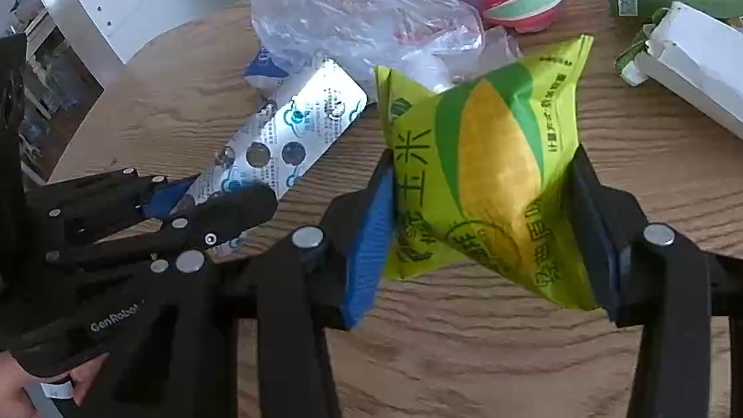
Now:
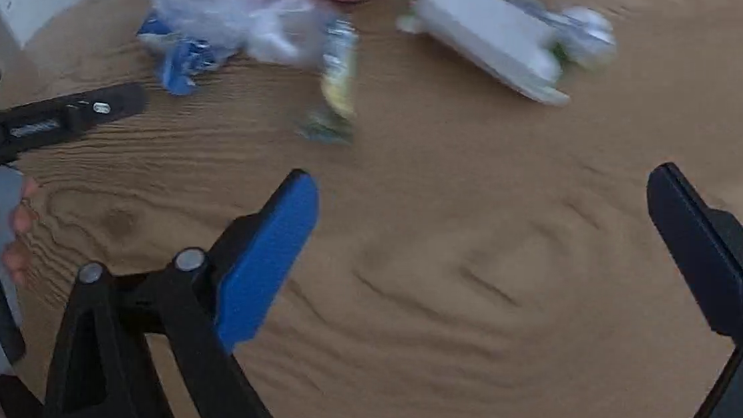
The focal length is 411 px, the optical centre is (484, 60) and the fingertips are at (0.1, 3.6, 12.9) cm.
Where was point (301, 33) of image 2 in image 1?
[473, 79]
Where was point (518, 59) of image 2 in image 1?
out of view
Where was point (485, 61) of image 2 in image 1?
out of view
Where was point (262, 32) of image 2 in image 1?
[418, 79]
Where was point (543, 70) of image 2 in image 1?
out of view
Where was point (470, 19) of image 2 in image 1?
[721, 67]
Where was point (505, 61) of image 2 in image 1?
out of view
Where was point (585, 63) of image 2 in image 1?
out of view
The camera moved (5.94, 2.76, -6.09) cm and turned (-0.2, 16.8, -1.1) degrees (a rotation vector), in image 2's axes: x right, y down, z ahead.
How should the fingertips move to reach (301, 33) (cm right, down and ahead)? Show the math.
In image 1: (473, 79)
Lens distortion: too large to triangulate
Depth ~ 26.4 cm
Right of the camera ~ -12.7 cm
Down from the camera ~ -1.9 cm
Offset = (right, down, depth) - fingertips = (-12.7, -1.9, 26.4) - (0.1, 3.6, 12.9) = (-12.8, -5.5, 13.5) cm
Between the fingers? no
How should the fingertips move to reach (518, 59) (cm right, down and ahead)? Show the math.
In image 1: out of view, so can't triangulate
Depth ~ 21.4 cm
Right of the camera = (x - centre x) * depth / focal length = (518 - 484) * 21.4 / 411 = 1.8 cm
Down from the camera = (y - centre y) * depth / focal length = (59 - 60) * 21.4 / 411 = -0.1 cm
Offset = (right, down, depth) - fingertips = (1.8, -0.1, 21.4) - (0.1, 3.6, 12.9) = (1.7, -3.7, 8.5) cm
Between the fingers? no
